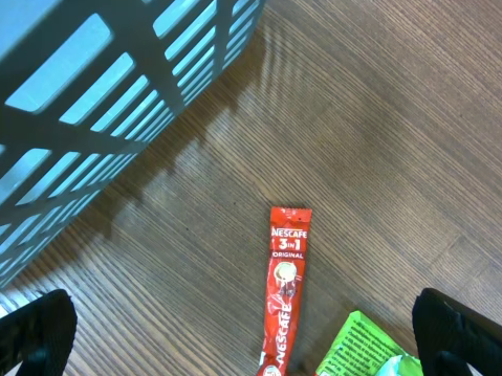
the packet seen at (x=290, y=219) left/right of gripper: right
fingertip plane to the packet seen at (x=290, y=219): 0.17 meters
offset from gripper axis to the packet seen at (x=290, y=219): right 0.04 meters, down 0.08 meters
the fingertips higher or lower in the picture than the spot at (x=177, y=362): higher
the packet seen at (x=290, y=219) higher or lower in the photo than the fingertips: higher
